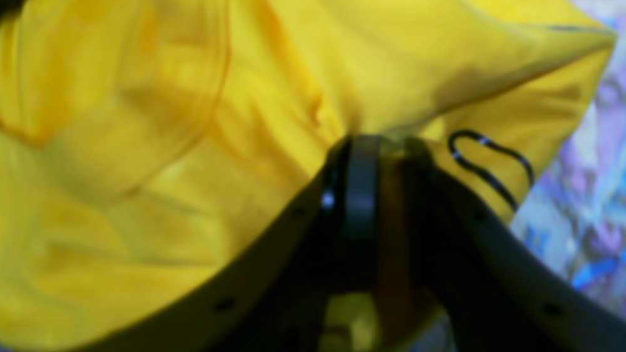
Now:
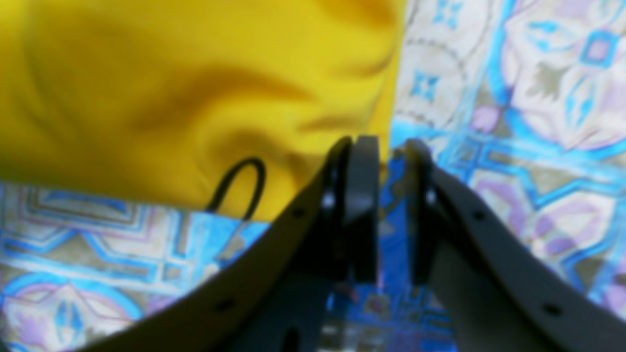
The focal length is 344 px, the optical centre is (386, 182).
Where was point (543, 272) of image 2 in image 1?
on the gripper
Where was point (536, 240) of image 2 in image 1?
out of view
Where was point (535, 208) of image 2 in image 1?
out of view
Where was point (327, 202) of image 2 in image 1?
on the gripper
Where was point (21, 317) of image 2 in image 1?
out of view
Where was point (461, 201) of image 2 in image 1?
on the gripper
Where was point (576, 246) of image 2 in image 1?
out of view
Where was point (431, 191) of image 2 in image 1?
on the gripper
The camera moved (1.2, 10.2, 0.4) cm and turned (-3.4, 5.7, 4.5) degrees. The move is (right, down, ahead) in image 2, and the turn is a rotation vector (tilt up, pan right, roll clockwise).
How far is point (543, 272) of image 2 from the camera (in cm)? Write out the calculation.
Match in image 1: it moves with the camera, so can't triangulate
Depth by eye: about 6.6 cm
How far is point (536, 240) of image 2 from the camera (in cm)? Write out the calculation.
Match in image 1: out of view, so can't triangulate
Depth by eye: about 15.1 cm
